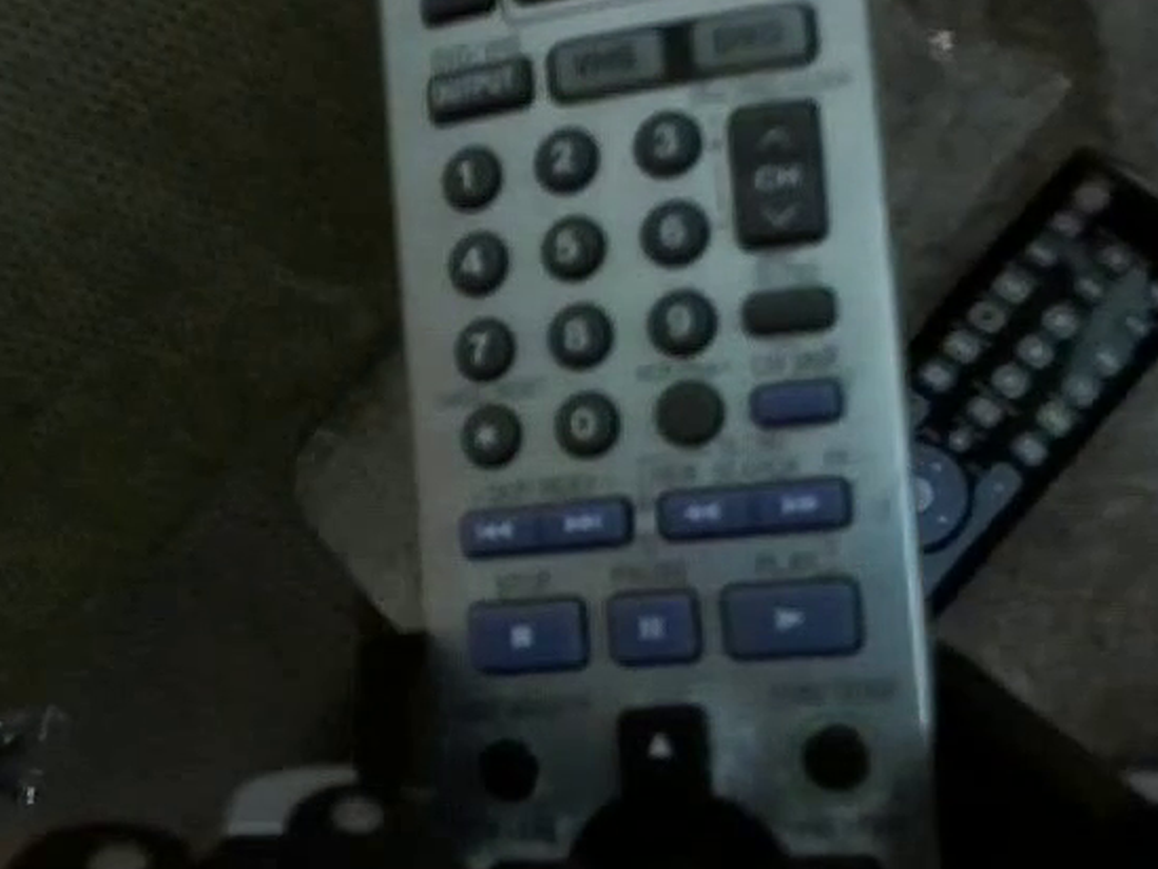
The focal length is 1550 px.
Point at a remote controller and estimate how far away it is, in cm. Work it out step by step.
Pixel: (650, 309)
Edges: (413, 428), (901, 395)
Apparent size = √((901 − 413)² + (428 − 395)²) = 489 px
True size ≈ 5.1 cm
Depth = focal length × true size / apparent size = 1550 × 5.1 / 489 = 16.2 cm
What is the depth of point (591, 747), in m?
0.160
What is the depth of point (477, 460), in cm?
16.7
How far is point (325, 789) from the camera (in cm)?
12.9
